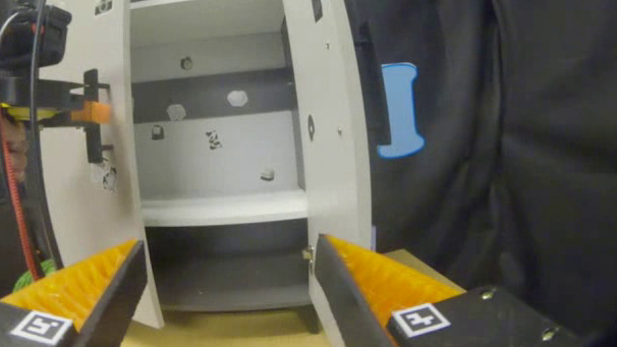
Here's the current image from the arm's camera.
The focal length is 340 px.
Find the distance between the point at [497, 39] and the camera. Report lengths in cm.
95.1 cm.
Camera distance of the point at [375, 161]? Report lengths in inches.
38.7 in.
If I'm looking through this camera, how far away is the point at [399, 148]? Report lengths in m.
0.982 m.
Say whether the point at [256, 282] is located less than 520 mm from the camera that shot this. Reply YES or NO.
NO.
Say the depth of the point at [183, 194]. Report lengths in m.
0.823 m.
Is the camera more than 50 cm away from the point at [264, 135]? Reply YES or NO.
YES.
